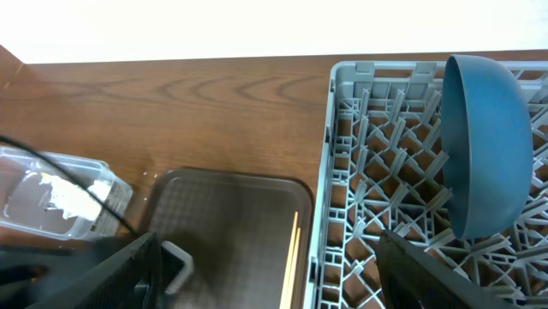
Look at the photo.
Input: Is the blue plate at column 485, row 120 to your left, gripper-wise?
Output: no
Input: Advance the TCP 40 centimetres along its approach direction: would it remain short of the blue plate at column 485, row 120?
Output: no
